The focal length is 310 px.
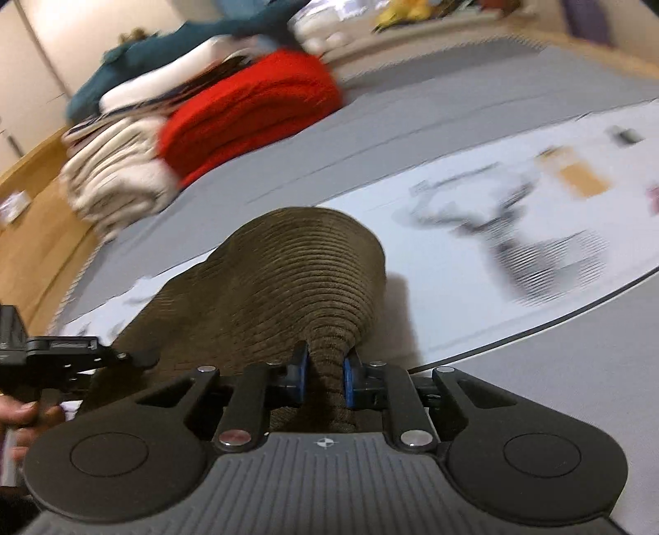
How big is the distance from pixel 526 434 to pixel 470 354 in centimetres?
18.5

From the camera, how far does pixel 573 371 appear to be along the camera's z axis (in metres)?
0.17

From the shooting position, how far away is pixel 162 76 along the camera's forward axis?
0.81 metres

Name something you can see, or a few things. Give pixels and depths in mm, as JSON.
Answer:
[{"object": "red knit", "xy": [247, 111], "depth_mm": 799}, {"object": "white printed sheet", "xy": [474, 296], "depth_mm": 253}, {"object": "grey mat", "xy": [412, 124], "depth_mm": 546}]

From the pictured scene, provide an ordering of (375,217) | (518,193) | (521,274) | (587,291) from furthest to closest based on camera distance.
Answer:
(375,217)
(518,193)
(521,274)
(587,291)

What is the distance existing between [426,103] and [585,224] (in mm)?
511

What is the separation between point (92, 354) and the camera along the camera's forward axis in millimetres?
268

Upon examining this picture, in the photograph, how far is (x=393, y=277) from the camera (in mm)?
310

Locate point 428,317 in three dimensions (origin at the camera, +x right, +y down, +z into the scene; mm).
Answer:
(90, 34, 262)

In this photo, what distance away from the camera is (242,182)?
0.71 m

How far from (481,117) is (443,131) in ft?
0.28

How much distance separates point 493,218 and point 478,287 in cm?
9.5

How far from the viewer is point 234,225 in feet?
1.82

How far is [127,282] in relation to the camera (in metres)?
0.65

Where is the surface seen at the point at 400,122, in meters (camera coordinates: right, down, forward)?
(0.154, -0.327, 0.576)

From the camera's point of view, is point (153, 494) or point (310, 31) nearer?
point (153, 494)

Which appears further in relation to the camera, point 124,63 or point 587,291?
point 124,63

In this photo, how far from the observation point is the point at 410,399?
0.07 metres
